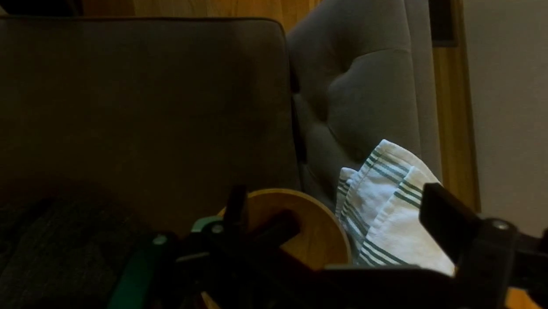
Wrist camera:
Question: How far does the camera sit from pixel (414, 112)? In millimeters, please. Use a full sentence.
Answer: Pixel (414, 112) is at a depth of 524 mm.

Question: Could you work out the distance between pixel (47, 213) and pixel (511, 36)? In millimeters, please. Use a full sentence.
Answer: The distance of pixel (47, 213) from pixel (511, 36) is about 1676 mm.

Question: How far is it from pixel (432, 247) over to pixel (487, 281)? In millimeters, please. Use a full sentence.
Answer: The distance of pixel (432, 247) from pixel (487, 281) is about 505 mm.

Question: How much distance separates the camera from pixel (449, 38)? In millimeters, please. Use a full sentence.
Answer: Measured from the camera, pixel (449, 38) is 1567 mm away.

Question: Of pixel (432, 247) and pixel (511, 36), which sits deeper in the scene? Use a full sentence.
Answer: Between pixel (432, 247) and pixel (511, 36), the object deeper in the scene is pixel (511, 36).

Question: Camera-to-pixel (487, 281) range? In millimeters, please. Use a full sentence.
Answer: Pixel (487, 281) lies at roughly 81 mm from the camera.

